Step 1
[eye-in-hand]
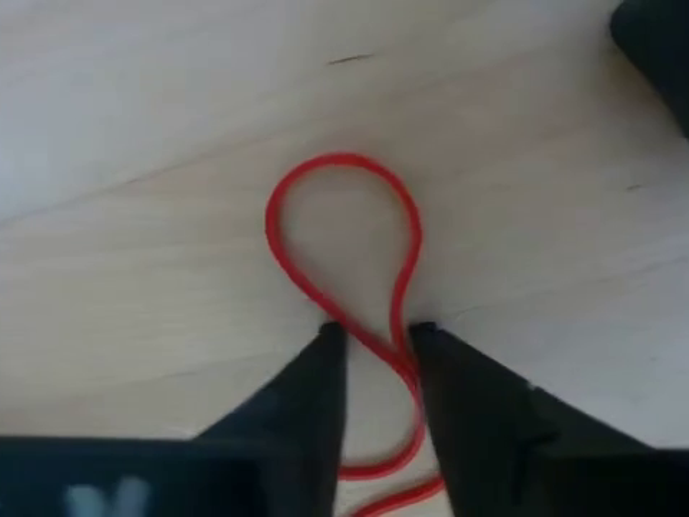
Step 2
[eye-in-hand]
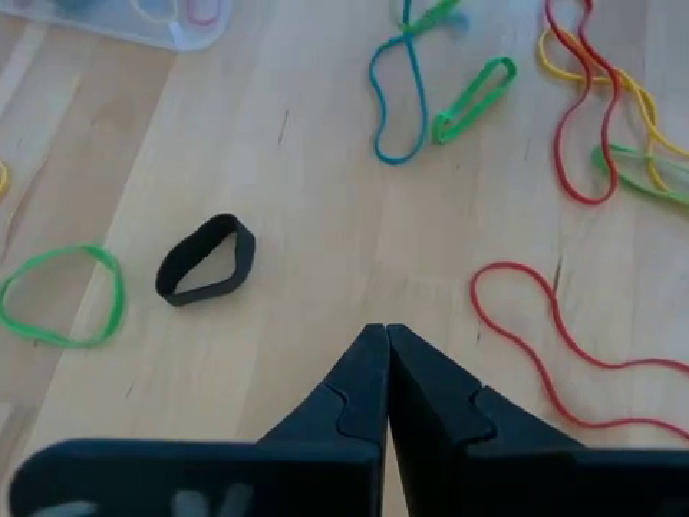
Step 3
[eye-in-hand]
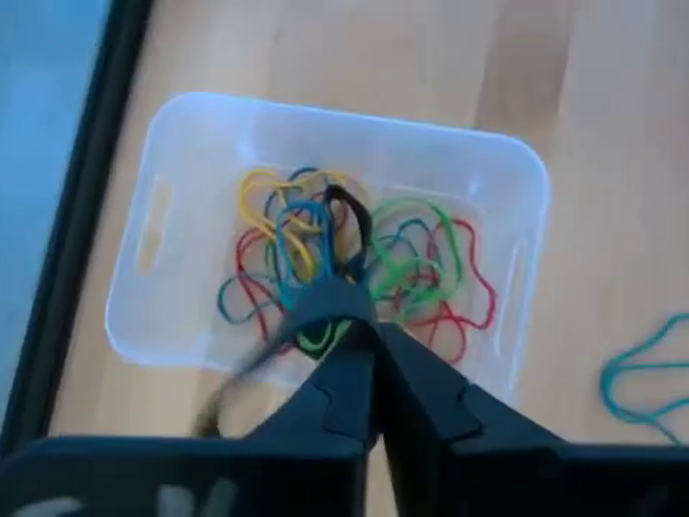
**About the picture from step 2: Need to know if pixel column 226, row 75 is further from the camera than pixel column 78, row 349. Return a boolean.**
True

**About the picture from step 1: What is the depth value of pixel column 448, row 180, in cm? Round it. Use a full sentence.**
Looking through the camera, pixel column 448, row 180 is about 8 centimetres away.

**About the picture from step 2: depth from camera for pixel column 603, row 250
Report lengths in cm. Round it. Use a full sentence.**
In camera coordinates, pixel column 603, row 250 has a depth of 26 centimetres.

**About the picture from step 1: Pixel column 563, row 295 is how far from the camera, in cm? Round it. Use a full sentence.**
The depth of pixel column 563, row 295 is 9 centimetres.

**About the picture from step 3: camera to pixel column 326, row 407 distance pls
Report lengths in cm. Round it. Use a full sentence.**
The camera is separated from pixel column 326, row 407 by 7 centimetres.

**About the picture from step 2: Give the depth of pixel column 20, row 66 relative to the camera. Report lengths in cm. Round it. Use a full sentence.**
The camera's distance to pixel column 20, row 66 comes out to 26 centimetres.

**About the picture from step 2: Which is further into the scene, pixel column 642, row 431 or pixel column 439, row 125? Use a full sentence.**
Of pixel column 642, row 431 and pixel column 439, row 125, the one with the larger depth is pixel column 439, row 125.

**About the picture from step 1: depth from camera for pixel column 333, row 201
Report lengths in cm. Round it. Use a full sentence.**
Relative to the camera, pixel column 333, row 201 sits at a depth of 8 centimetres.

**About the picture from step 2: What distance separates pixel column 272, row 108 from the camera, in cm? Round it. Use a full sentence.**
The camera's distance to pixel column 272, row 108 comes out to 27 centimetres.

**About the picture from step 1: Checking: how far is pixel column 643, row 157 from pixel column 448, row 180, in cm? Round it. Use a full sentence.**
The direct distance between pixel column 643, row 157 and pixel column 448, row 180 works out to 3 centimetres.

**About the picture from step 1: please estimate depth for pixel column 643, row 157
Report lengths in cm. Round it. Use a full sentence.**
Pixel column 643, row 157 is at a depth of 8 centimetres.

